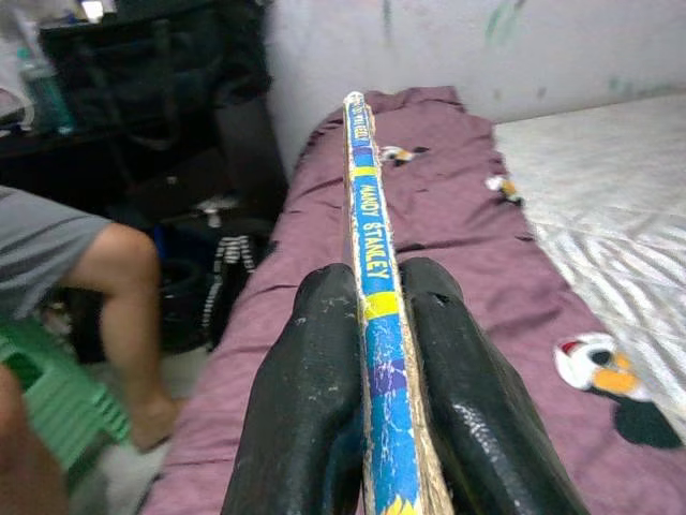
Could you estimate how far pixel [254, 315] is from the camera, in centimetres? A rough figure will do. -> 64 centimetres
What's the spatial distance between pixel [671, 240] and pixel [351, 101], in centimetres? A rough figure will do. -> 63 centimetres
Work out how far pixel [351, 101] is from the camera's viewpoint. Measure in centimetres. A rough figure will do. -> 17 centimetres
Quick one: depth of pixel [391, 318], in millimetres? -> 76 millimetres
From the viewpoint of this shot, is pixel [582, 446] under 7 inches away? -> No
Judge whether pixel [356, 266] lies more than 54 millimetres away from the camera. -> Yes
